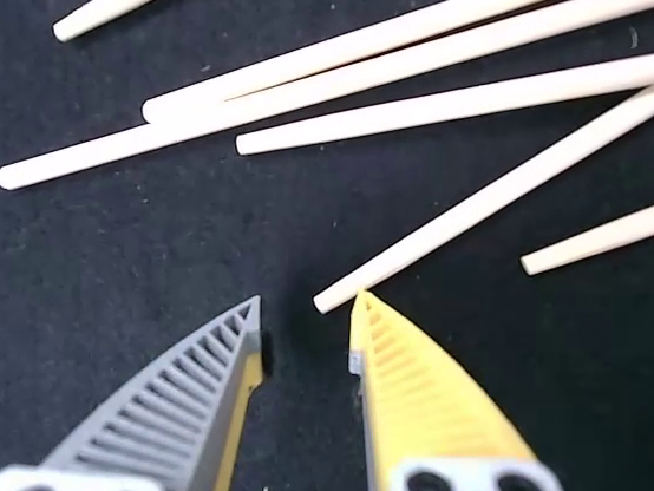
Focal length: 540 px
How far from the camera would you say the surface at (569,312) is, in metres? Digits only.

0.124

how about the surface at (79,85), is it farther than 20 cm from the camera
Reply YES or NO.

NO

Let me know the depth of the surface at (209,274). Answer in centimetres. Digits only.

13.0

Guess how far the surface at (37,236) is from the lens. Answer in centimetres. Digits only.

13.2

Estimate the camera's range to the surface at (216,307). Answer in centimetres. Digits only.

13.1

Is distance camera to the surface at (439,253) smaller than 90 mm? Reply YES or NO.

NO

